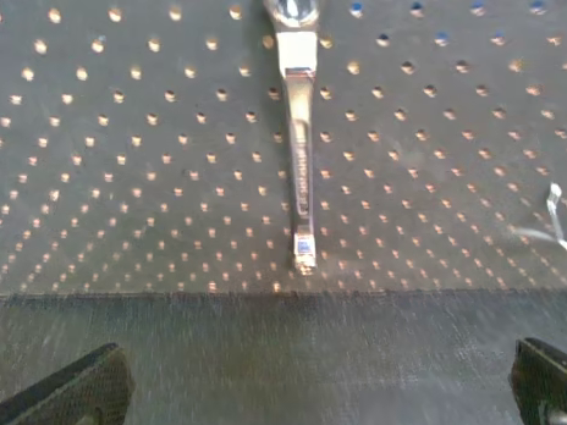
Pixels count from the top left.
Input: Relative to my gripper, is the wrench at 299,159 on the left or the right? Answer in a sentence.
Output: The wrench at 299,159 is positioned to the gripper's left.
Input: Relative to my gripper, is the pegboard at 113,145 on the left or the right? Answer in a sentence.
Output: The pegboard at 113,145 is positioned to the gripper's left.
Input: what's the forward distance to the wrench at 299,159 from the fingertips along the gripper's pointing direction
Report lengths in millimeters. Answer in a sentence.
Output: The remaining forward travel before the fingers are even with the wrench at 299,159 is 140 millimeters.
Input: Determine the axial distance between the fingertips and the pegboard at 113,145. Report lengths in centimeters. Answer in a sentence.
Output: Measured along the approach axis, the fingertips are short of the pegboard at 113,145 by 13.8 centimeters.
